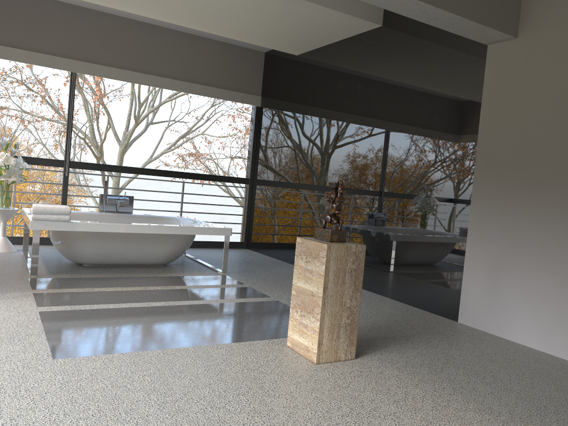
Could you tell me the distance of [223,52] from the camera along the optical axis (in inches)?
279

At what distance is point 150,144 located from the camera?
8.40m

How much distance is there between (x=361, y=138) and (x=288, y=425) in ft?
12.4

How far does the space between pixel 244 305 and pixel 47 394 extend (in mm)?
2007

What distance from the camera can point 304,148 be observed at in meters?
6.35

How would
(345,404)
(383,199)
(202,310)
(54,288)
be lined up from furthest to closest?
(383,199) > (54,288) > (202,310) > (345,404)

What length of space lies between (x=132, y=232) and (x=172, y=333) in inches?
74.1

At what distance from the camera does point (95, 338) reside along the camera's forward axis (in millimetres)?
2924

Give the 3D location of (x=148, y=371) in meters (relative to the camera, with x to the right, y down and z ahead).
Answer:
(-0.69, 0.83, 2.50)

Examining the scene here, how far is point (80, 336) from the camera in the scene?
293 centimetres

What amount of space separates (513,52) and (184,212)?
7646 millimetres

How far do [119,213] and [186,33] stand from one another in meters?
2.73

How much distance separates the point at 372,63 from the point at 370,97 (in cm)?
37

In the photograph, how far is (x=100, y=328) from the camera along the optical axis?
3.13 meters

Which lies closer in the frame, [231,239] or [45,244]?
[45,244]

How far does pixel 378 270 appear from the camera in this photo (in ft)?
16.5

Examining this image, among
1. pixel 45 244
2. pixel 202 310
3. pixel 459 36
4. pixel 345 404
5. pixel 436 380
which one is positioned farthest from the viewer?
pixel 45 244

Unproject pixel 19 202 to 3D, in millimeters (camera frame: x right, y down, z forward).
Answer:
(-4782, -96, 8880)

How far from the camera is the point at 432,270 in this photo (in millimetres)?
4406

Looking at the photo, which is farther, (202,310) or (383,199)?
(383,199)

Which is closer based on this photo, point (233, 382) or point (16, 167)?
point (233, 382)

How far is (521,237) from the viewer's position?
3.70 m

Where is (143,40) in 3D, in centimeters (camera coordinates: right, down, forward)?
(-186, -223, 652)
